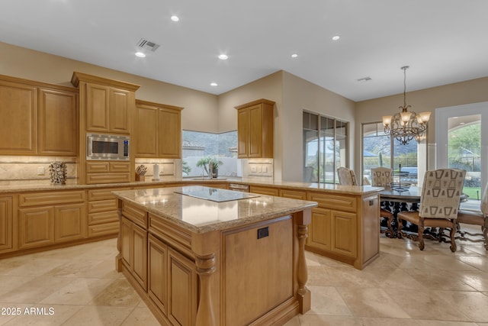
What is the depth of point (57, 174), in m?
3.69
